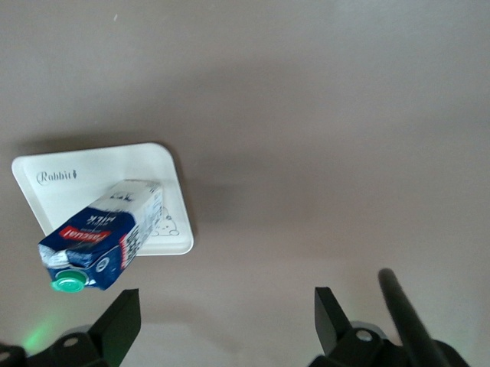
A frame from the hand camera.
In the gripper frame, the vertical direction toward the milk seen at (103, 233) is down.
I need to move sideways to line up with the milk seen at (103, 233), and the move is 16.2 centimeters left.
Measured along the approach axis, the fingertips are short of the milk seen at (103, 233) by 19.7 centimeters.
